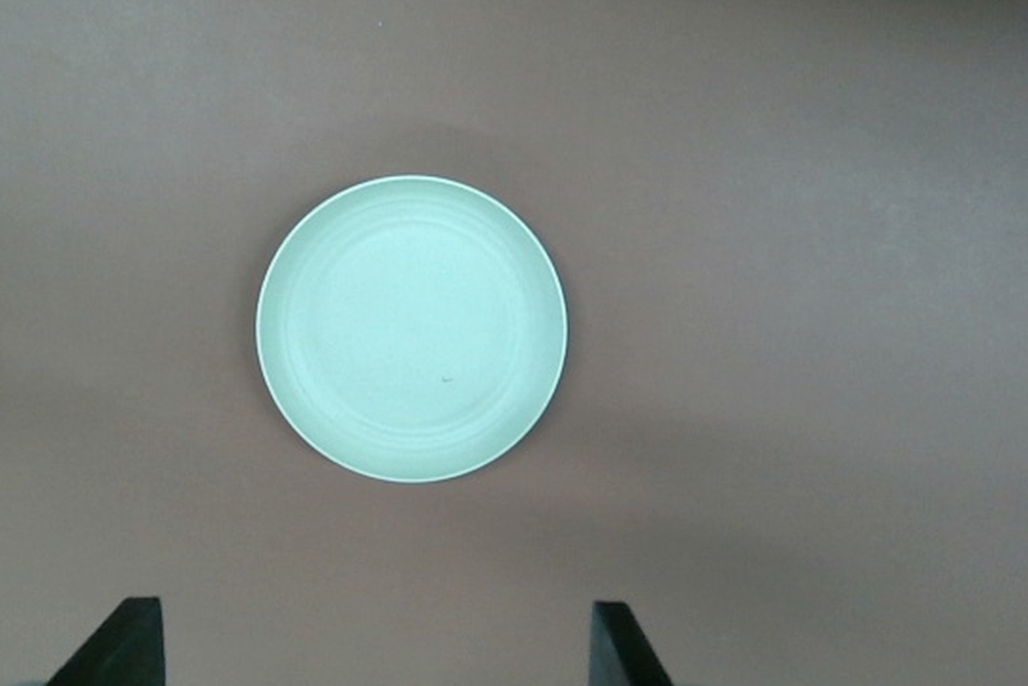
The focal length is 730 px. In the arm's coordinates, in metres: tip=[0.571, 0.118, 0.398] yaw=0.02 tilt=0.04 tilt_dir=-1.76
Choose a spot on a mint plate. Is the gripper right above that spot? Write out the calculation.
Mint plate: at (412, 327)
Where the gripper would land: (416, 352)
Error right in the picture ≈ -0.003 m
Error up in the picture ≈ 0.019 m
Picture right, in the arm's axes = (cos(yaw), sin(yaw)) = (cos(0.02), sin(0.02)) = (1.000, 0.020)
Picture up, in the arm's axes = (-sin(yaw), cos(yaw)) = (-0.020, 1.000)
Move = error right × picture right + error up × picture up = -0.003 × (1.000, 0.020) + 0.019 × (-0.020, 1.000) = (-0.003, 0.019) m
New position = tip + move = (0.571, 0.118) + (-0.003, 0.019) = (0.568, 0.137) m
Distance to move = √((-0.003)² + 0.019²) = 0.019 m
Lined up (within 0.02 m)? 0.019 < 0.02, so yes
